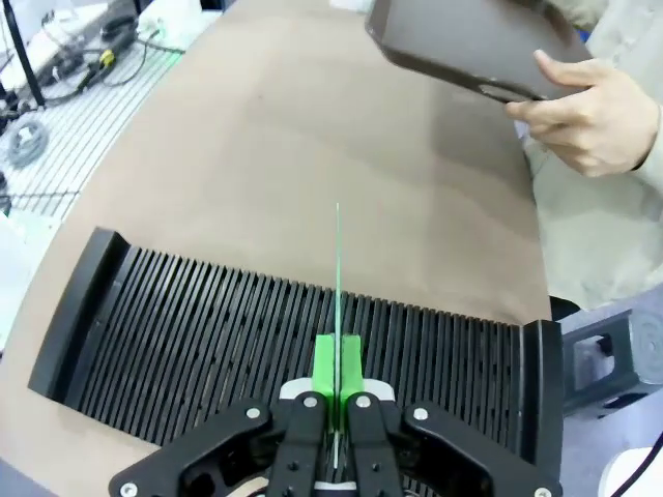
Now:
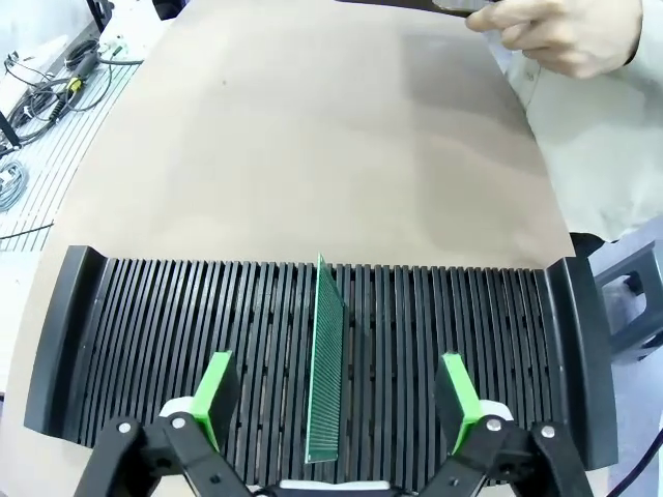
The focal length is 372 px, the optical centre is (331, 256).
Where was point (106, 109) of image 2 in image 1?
[136, 89]
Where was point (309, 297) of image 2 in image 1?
[314, 316]
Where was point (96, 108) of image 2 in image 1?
[126, 85]
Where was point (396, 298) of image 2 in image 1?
[389, 330]
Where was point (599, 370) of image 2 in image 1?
[552, 419]
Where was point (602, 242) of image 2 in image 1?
[578, 309]
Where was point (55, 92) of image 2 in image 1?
[86, 61]
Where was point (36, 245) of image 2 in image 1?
[47, 210]
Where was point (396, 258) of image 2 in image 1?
[393, 294]
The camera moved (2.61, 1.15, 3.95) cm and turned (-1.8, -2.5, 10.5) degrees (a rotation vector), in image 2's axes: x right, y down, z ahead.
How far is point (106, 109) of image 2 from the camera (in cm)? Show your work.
Same point in image 1: (136, 89)
Lens distortion: too large to triangulate
Depth: about 69.7 cm
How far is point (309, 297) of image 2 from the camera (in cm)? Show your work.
Same point in image 1: (314, 316)
Lens distortion: small
Without the rotation = (314, 316) rotated by (1.8, 2.5, -10.5) degrees = (340, 305)
Parallax in x = 340 - 309 = 31 px
Pixels from centre = 340 - 331 = 9 px
Depth = (focal length * move right - pixels from centre * move ahead) / parallax = (372 * 2.61 - 9 * 3.95) / 31 = (970.92 - 35.55) / 31 = 935.37 / 31 = 30.2 cm
